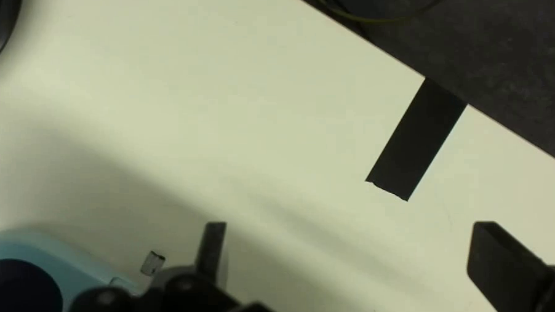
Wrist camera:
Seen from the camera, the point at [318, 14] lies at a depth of 42 cm.
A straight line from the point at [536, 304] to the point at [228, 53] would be 36 cm long.
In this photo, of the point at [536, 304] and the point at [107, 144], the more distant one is the point at [107, 144].
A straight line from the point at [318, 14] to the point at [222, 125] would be 14 cm long.
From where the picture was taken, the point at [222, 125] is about 44 cm away.
